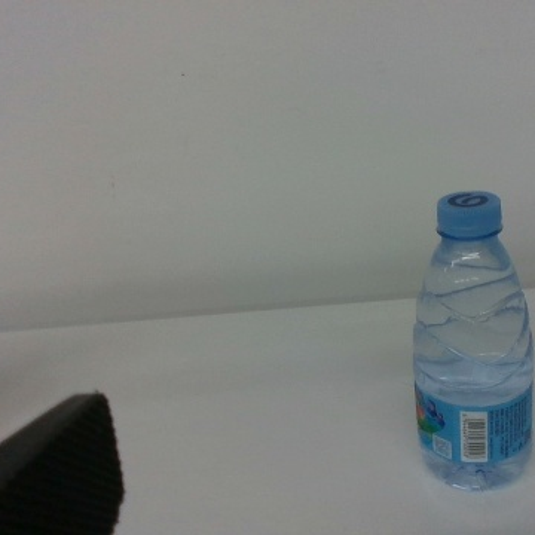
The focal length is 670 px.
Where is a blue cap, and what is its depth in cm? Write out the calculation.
Position in the image: (467, 208)
Edges: (437, 215), (500, 215)
Size in the image = 500 - 437 = 63 px
Real size ≈ 2.9 cm
Distance from the camera = focal length * real size / size in the image = 670 * 2.9 / 63 = 30.8 cm
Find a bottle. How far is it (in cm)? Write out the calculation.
Position in the image: (473, 358)
Edges: (473, 192), (473, 489)
Size in the image = 489 - 192 = 297 px
Real size ≈ 16.1 cm
Distance from the camera = focal length * real size / size in the image = 670 * 16.1 / 297 = 36.3 cm
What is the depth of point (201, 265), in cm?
65.0
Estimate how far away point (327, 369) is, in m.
0.503
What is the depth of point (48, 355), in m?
0.561
